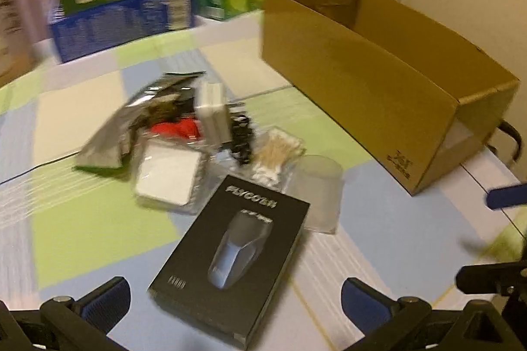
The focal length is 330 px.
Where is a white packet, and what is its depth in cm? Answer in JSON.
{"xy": [167, 179], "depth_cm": 30.6}
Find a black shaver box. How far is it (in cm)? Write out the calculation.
Location: (230, 261)
Opposite edges: (186, 233), (279, 278)
Apparent size = √((279 - 186)² + (278 - 233)²) = 103 px
Real size ≈ 8.0 cm
Depth = focal length × real size / apparent size = 330 × 8.0 / 103 = 25.6 cm
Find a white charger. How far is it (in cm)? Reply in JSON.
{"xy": [213, 112], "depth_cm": 32.9}
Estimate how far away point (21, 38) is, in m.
0.447
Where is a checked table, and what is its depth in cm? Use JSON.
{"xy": [7, 205], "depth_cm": 32.0}
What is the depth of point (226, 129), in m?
0.349
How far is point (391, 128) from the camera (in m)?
0.321
